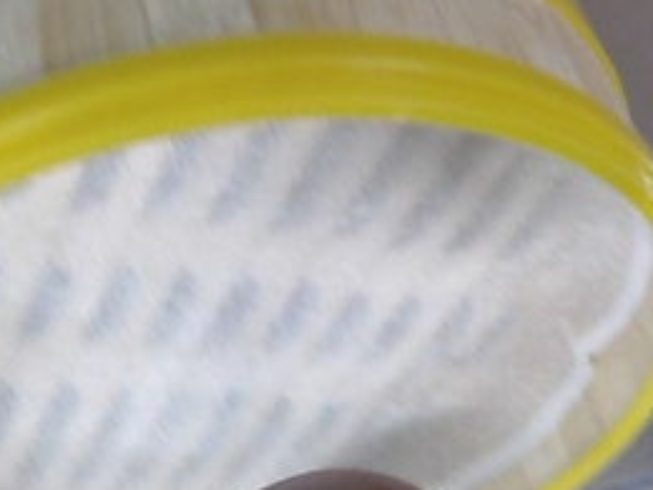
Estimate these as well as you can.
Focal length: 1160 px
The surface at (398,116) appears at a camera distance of 21 centimetres.
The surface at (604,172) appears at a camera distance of 23 centimetres.
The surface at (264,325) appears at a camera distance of 31 centimetres.
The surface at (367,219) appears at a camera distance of 28 centimetres.
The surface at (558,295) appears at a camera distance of 30 centimetres.
